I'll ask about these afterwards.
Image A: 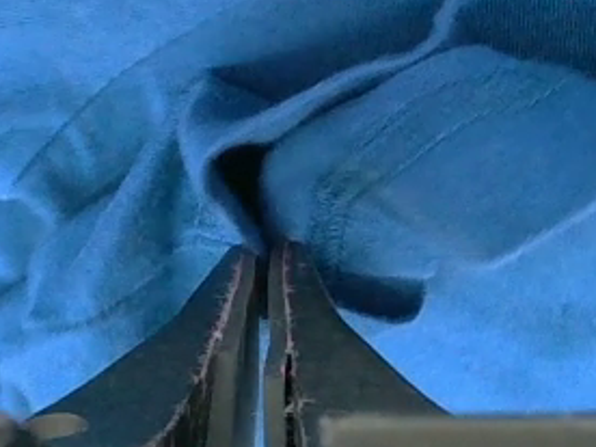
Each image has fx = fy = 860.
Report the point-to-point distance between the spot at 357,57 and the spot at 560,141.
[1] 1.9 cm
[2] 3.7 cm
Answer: 2
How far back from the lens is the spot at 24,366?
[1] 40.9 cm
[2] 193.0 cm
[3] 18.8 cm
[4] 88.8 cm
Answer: 3
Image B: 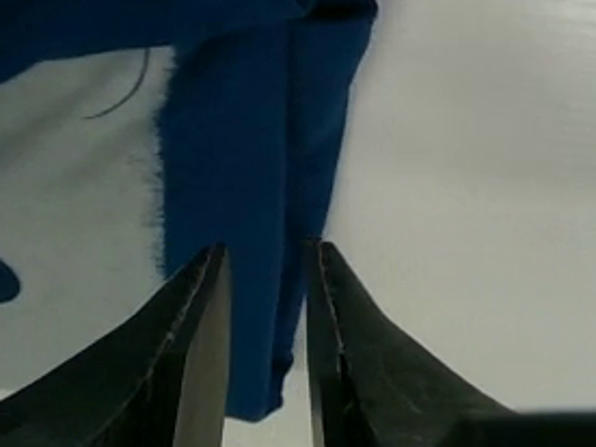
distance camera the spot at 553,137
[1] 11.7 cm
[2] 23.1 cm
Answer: 2
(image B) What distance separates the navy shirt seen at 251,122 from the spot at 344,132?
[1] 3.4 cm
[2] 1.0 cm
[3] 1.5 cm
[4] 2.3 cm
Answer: 1
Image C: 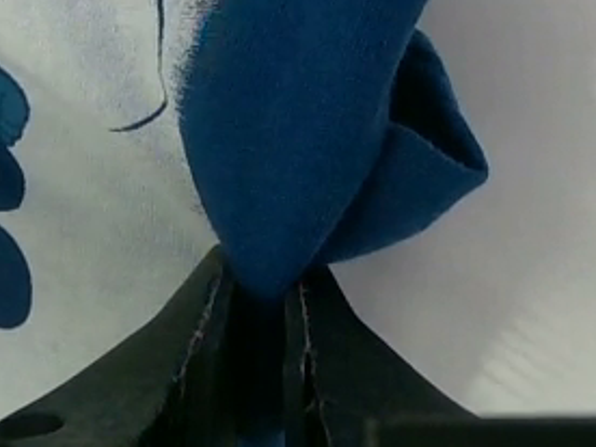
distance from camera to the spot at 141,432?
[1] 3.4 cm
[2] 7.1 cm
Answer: 2
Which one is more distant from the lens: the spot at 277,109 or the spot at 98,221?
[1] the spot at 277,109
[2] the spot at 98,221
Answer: 2
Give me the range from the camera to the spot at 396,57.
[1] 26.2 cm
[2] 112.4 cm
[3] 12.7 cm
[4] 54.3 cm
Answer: 3
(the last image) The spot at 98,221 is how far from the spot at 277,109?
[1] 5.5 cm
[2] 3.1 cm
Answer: 1
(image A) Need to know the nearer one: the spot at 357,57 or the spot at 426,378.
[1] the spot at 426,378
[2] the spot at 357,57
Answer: 2
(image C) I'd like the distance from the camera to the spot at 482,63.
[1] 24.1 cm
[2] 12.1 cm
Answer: 1
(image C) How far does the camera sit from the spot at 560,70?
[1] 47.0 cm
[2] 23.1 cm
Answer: 2
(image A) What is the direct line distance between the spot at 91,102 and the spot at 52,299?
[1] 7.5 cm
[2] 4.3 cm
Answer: 2
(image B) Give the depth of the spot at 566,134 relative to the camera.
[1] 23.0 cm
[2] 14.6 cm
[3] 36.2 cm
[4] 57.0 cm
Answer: 1
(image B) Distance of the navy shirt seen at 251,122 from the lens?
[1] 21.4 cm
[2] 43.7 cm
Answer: 1
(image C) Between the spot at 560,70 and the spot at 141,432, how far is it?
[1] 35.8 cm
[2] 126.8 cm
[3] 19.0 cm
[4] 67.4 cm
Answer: 3
